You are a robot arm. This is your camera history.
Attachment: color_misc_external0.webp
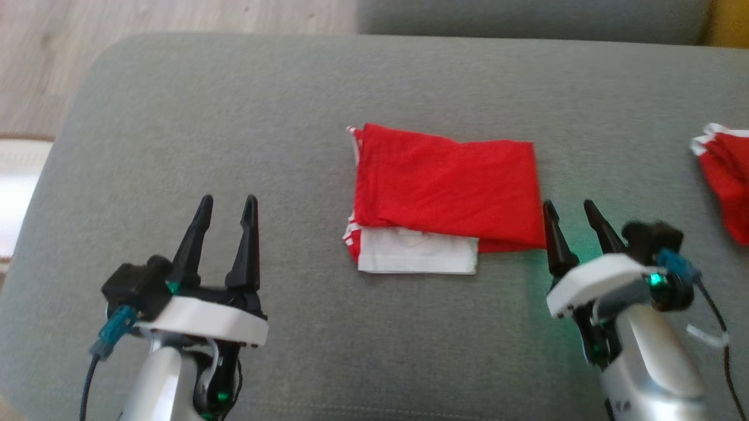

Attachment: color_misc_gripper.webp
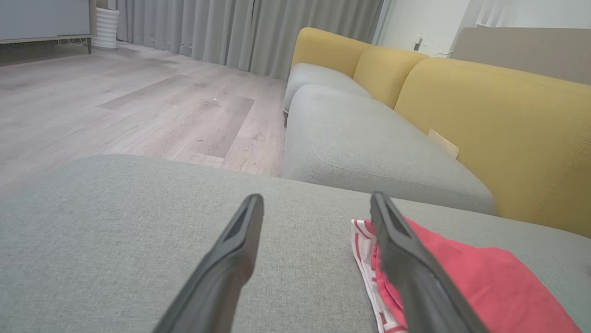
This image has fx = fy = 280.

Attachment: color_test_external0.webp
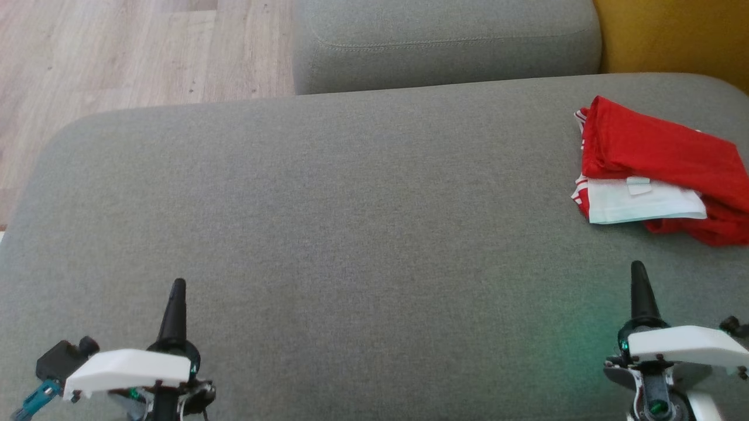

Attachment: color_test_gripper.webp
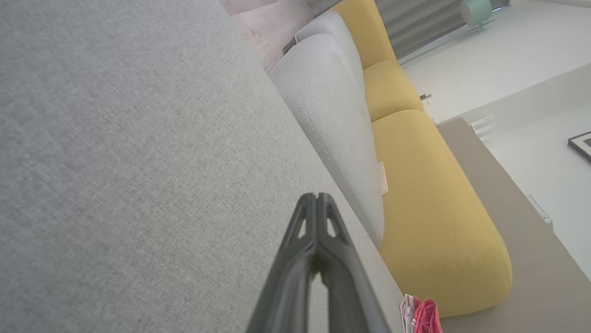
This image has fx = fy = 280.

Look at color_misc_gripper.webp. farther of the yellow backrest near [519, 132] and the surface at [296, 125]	the surface at [296, 125]
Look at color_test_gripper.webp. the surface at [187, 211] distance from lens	18.4 centimeters
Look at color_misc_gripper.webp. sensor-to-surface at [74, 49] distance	253.8 centimeters
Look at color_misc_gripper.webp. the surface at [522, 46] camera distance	116.5 centimeters
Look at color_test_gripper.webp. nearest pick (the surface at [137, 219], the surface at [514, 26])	the surface at [137, 219]
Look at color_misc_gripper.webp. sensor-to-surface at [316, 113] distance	101.3 centimeters
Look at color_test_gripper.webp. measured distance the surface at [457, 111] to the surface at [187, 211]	213.1 centimeters
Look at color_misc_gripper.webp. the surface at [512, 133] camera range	77.2 centimeters
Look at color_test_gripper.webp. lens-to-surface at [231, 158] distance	24.3 centimeters
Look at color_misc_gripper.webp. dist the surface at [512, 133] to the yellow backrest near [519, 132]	2.5 centimeters
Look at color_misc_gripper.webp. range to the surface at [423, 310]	6.1 centimeters
